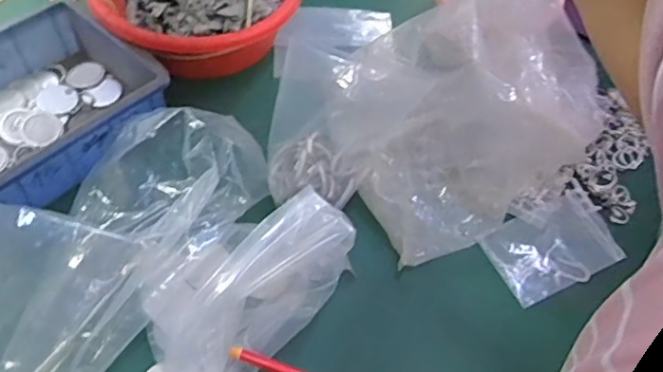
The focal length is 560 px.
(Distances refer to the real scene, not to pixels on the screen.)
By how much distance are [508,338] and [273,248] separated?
23.7 cm

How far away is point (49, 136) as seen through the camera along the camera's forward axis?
57.5cm

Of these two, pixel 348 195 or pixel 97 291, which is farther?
pixel 348 195

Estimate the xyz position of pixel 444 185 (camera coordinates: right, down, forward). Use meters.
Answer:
(0.111, 0.000, 0.556)

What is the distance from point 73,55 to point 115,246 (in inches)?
11.21

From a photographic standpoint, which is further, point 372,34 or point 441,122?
point 372,34

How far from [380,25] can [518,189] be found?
0.280 metres

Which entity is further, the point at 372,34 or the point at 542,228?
the point at 372,34

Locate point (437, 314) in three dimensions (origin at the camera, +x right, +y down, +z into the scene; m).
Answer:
(0.095, 0.115, 0.504)

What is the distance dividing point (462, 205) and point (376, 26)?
278mm

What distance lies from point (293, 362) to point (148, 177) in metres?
0.198

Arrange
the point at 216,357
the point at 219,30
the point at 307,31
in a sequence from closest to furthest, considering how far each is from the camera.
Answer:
the point at 216,357 < the point at 219,30 < the point at 307,31

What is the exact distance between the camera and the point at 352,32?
2.264 feet

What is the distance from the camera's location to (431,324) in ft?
1.640

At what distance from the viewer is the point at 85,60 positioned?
644 mm

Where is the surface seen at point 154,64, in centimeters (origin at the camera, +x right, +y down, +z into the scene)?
(-17.5, -12.0, 55.6)

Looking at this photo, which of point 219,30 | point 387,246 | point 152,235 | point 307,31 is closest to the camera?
point 152,235

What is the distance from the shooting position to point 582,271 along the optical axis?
1.718 feet

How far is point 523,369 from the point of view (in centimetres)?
48.9

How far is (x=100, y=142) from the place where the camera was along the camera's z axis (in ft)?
1.758

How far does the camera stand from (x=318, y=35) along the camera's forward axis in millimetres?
683

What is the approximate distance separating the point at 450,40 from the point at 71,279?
37.4 cm

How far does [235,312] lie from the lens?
1.296 feet
